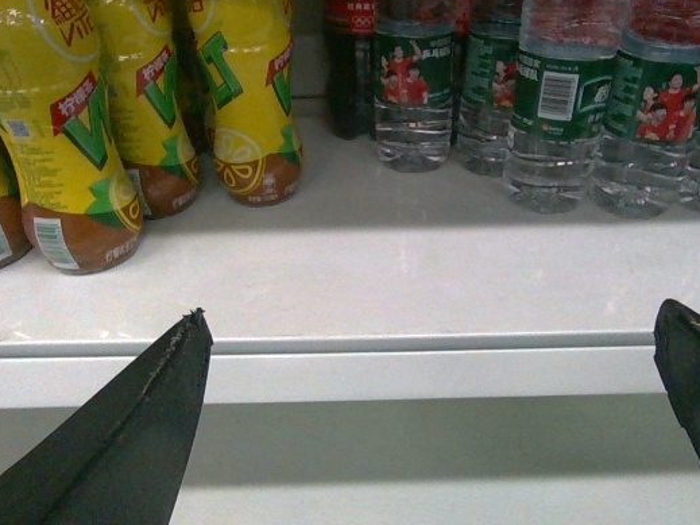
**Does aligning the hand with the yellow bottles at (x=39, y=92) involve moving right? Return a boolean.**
false

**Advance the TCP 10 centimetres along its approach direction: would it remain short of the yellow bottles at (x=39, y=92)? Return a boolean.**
true

